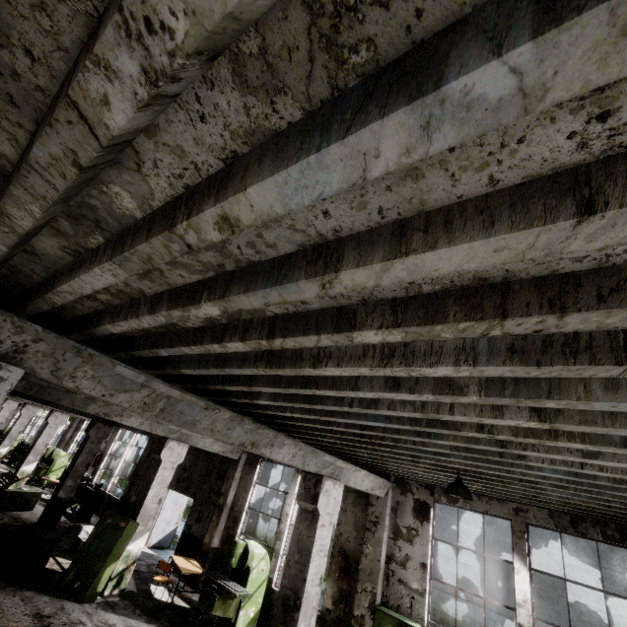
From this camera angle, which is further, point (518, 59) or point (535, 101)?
point (535, 101)

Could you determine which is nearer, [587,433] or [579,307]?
[579,307]

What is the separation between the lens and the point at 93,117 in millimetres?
1044

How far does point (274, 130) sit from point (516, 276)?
119cm

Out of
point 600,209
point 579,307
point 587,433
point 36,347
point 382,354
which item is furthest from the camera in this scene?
point 36,347

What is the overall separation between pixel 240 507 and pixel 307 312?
37.9 feet

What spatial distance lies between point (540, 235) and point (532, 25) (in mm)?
573

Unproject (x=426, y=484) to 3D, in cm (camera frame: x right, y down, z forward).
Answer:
(294, 445, 822)

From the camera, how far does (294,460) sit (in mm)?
5817

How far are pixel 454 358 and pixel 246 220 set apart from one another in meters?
1.51

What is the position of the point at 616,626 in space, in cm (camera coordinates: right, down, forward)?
(1090, 1124, 1134)

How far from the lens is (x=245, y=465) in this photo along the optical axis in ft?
39.2

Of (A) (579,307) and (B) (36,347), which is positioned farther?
(B) (36,347)

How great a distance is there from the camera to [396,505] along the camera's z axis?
8.36m

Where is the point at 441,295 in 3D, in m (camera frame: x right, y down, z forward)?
(0.66, -0.09, 1.62)

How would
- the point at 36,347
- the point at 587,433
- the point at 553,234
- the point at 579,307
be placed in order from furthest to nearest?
the point at 36,347 > the point at 587,433 > the point at 579,307 > the point at 553,234

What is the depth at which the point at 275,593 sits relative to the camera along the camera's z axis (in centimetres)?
891

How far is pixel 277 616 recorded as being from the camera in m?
5.54

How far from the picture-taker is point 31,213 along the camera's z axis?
64.8 inches

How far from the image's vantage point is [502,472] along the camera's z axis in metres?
4.51

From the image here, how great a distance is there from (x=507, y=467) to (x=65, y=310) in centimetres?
570

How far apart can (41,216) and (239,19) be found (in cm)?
156

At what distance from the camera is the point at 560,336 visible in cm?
168
